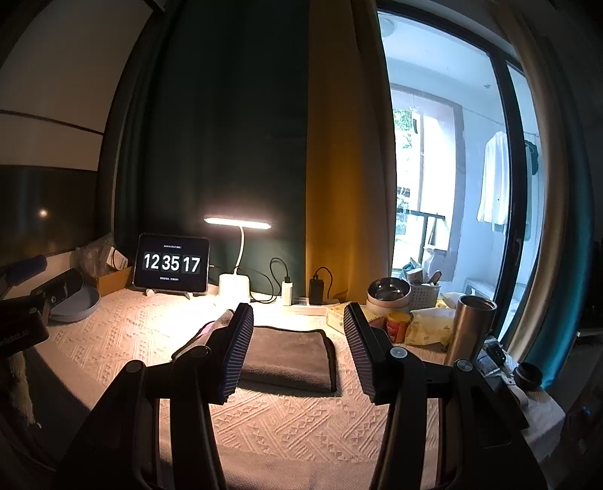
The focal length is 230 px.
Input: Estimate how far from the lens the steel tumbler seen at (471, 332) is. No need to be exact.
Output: Roughly 33 cm.
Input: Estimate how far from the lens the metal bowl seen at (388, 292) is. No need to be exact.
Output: Roughly 60 cm.
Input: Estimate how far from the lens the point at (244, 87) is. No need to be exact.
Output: Roughly 59 cm.
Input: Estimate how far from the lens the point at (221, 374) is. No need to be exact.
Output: Roughly 7 cm.
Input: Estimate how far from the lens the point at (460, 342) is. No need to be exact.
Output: Roughly 34 cm.
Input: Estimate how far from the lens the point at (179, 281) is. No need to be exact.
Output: Roughly 64 cm.
